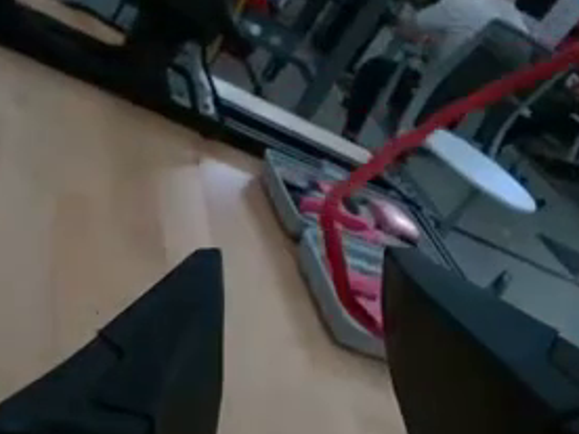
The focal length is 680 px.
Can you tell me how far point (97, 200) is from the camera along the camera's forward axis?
0.49m

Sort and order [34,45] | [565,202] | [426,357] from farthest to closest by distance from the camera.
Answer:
[565,202], [34,45], [426,357]

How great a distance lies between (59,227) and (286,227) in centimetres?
23.8

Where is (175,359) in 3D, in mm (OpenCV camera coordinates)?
(-11, 14, 68)

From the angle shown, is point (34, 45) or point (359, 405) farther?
point (34, 45)

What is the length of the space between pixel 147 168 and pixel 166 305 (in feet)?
1.65

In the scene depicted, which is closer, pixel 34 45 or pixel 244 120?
pixel 34 45

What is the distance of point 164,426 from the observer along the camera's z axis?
0.204 ft

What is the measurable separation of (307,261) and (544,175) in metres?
5.15

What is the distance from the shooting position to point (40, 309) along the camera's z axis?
375 mm

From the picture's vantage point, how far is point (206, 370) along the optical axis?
0.276 feet

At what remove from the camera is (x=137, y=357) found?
0.222ft

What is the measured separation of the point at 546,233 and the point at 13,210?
4.62 metres

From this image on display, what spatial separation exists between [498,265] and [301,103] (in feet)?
4.53

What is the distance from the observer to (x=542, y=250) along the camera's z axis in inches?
168.08

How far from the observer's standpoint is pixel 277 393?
443mm

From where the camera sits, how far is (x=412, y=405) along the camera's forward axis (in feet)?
0.31

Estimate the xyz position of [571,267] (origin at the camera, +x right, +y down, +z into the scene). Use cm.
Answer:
(170.9, 29.7, 432.2)

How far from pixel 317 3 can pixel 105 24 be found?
2.68 m

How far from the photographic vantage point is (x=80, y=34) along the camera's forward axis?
2.179 ft

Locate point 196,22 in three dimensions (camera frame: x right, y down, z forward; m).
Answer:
(-0.089, -0.184, 0.627)

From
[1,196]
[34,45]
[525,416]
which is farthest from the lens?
[34,45]
